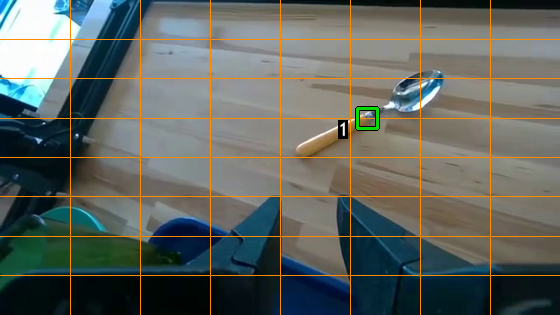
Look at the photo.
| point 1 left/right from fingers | 0.093 meters right |
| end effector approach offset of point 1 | 0.256 meters |
